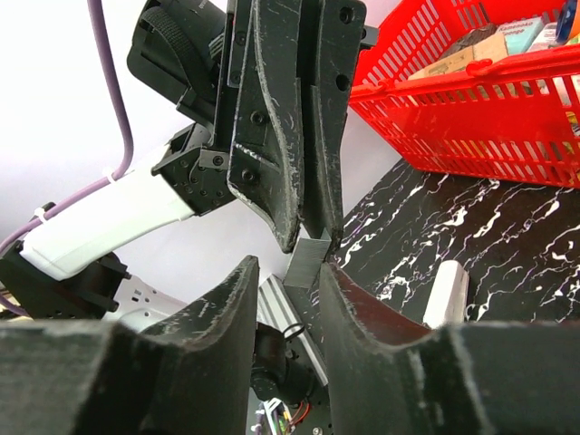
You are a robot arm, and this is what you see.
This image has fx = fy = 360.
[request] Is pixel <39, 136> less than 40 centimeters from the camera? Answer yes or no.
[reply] no
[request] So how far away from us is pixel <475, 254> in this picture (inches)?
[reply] 20 inches.
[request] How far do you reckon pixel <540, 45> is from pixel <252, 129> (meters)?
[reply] Estimated: 0.56 meters.
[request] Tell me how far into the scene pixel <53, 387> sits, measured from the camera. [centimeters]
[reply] Roughly 3 centimeters.
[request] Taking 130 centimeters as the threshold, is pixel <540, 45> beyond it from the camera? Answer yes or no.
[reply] no
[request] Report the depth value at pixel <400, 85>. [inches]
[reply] Close to 19 inches.
